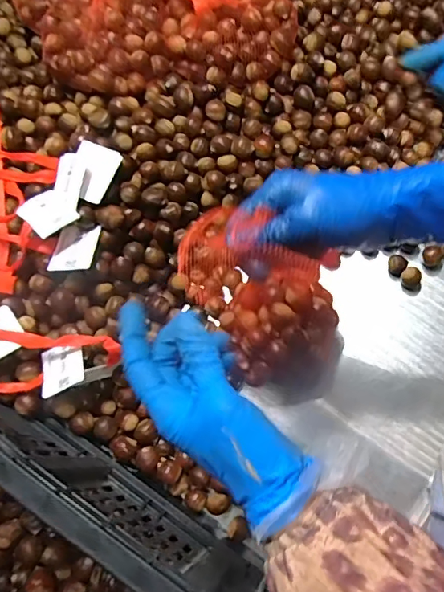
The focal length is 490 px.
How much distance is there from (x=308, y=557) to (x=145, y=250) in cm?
37.7

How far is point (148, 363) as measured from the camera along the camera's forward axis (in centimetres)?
30.7

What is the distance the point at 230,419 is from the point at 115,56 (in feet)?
1.558

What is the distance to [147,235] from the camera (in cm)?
55.9

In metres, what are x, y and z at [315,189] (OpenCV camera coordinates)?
(0.059, -0.064, 0.295)

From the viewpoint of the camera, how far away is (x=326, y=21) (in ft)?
2.014

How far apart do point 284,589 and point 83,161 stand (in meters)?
0.441

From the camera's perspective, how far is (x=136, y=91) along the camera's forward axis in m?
0.587

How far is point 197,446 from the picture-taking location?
26.6 cm

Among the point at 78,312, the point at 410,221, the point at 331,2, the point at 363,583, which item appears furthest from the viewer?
the point at 331,2

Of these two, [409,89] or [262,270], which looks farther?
[409,89]

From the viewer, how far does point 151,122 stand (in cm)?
56.2

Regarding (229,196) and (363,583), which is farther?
(229,196)

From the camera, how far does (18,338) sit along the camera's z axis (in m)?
0.493

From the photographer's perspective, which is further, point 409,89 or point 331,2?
point 331,2

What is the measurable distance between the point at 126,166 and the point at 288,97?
201 mm

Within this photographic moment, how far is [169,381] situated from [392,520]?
6.15 inches

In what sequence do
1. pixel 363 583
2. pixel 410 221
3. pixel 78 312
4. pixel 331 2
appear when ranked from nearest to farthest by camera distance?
pixel 363 583
pixel 410 221
pixel 78 312
pixel 331 2

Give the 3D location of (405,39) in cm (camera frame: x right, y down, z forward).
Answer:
(22.3, -30.7, 57.5)

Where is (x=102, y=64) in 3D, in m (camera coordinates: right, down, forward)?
(-0.126, -0.253, 0.580)

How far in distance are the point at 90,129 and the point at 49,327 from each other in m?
0.216

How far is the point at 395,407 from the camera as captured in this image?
2.333 feet

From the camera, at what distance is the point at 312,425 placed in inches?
28.48
